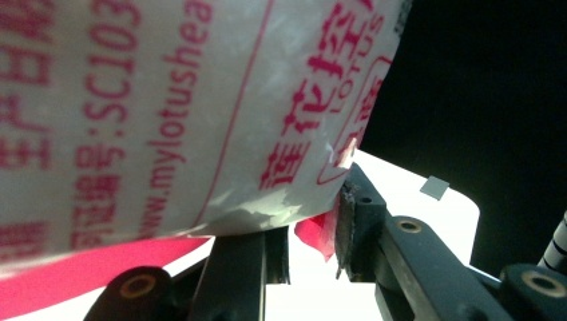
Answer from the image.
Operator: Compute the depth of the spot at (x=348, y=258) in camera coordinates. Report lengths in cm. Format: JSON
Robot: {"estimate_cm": 8.1}
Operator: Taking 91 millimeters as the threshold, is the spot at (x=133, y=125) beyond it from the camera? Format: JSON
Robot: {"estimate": false}
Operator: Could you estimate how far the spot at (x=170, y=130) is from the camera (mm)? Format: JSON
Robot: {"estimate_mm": 43}
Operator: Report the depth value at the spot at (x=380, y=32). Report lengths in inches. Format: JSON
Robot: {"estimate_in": 2.1}
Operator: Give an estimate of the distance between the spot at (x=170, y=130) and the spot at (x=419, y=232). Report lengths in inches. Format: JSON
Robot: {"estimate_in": 2.4}
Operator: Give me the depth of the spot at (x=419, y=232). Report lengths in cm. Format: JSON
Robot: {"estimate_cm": 7.1}
